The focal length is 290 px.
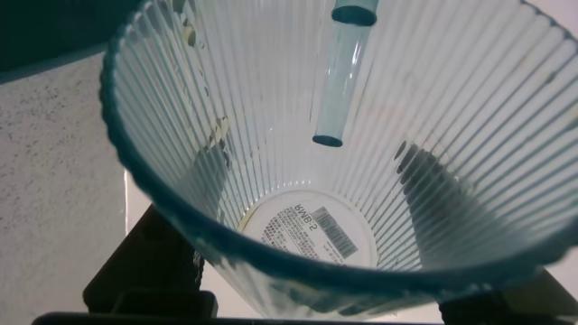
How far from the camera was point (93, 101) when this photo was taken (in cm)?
29.1

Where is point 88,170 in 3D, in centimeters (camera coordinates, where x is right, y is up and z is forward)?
(-24.3, -0.5, 35.7)

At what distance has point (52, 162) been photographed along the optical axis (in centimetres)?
28.7

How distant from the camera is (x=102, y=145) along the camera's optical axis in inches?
13.91

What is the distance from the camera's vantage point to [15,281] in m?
0.346

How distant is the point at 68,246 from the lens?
0.423 metres

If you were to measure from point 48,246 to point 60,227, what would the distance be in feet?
0.094

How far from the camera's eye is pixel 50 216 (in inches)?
13.16

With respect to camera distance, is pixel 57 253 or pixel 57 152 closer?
pixel 57 152

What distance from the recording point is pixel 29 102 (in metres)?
0.221

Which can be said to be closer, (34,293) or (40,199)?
(40,199)

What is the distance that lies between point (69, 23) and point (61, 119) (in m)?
0.177

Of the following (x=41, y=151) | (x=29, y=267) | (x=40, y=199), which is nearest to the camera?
(x=41, y=151)

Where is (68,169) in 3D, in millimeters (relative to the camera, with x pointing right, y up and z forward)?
(-238, -4, 316)

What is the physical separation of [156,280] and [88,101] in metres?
0.283

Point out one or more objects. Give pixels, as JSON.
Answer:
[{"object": "cup", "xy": [334, 181]}]

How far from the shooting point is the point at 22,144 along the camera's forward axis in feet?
0.781

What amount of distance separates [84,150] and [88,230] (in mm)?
196
